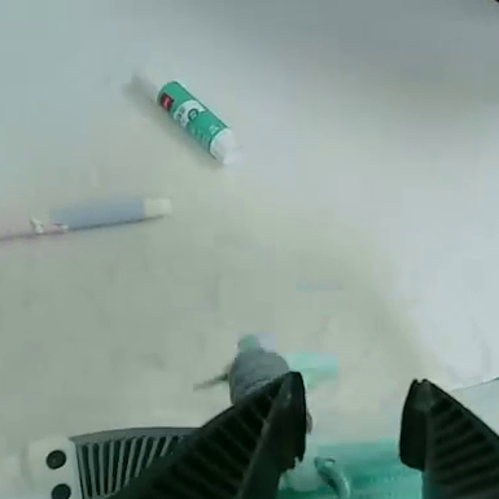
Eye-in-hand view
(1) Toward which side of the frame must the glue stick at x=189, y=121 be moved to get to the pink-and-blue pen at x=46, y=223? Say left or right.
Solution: Left
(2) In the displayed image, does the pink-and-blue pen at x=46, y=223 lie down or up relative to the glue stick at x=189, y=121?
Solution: Down
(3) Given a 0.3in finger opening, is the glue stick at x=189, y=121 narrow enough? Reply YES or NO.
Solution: NO
